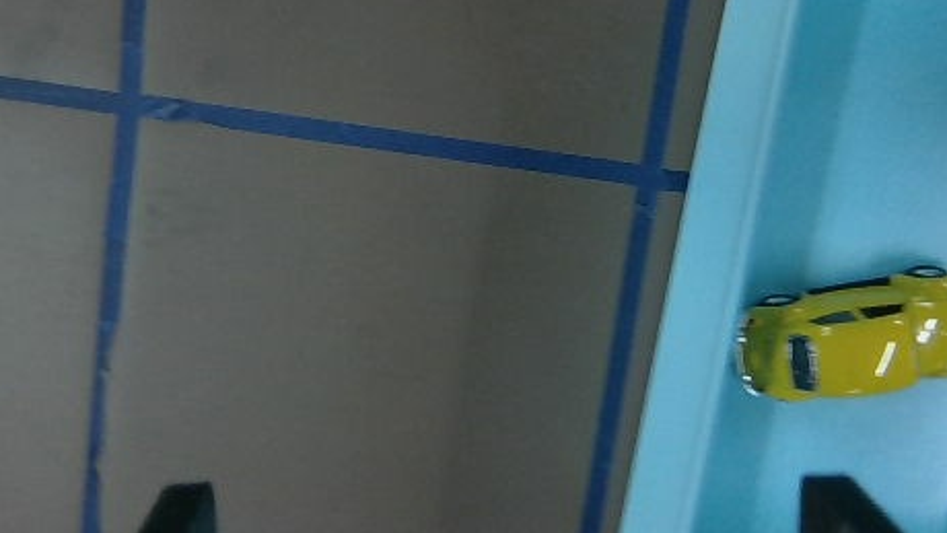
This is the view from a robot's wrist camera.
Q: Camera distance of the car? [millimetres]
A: 410mm
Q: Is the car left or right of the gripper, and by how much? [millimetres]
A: 179mm to the right
